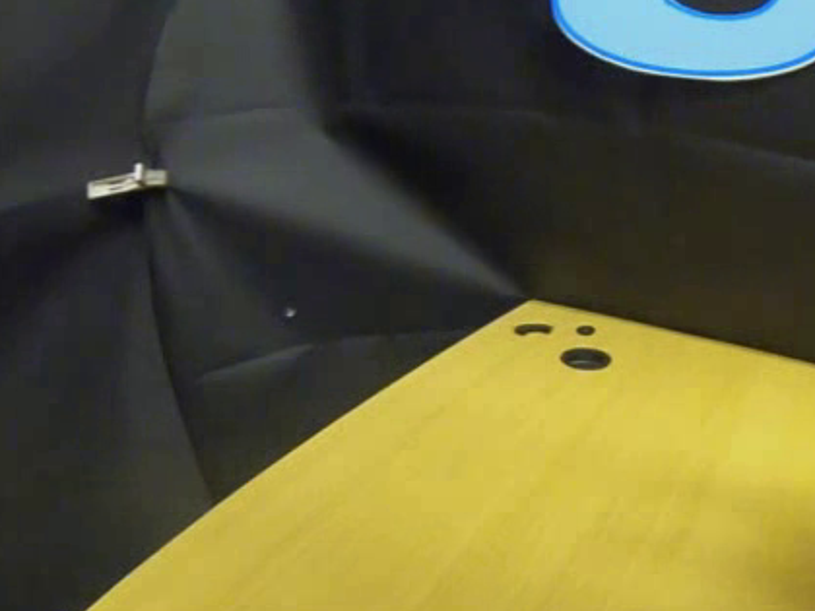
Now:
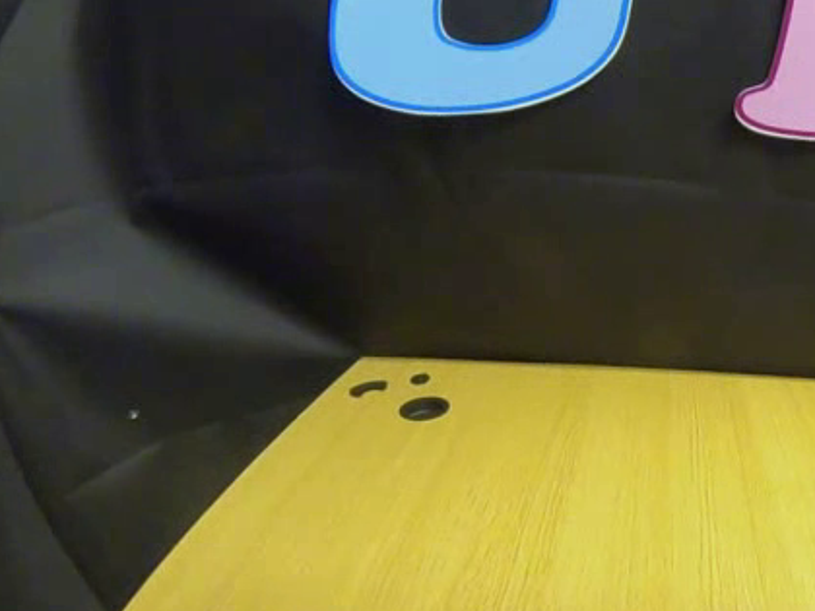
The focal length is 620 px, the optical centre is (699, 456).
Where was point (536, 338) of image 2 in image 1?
[714, 313]
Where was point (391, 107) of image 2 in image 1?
[609, 60]
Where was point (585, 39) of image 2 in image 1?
[809, 23]
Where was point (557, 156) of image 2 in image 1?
[770, 135]
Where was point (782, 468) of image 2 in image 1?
out of view
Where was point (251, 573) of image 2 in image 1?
[373, 488]
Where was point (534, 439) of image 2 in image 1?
[692, 412]
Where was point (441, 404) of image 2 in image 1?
[603, 358]
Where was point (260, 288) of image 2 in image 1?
[442, 216]
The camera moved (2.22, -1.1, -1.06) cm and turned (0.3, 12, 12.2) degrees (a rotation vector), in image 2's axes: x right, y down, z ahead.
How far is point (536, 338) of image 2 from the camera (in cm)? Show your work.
Same point in image 1: (714, 313)
Lens distortion: too large to triangulate
Depth by eye ~ 65.5 cm
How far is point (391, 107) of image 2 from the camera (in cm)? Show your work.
Same point in image 1: (609, 60)
Lens distortion: too large to triangulate
Depth by eye ~ 45.2 cm
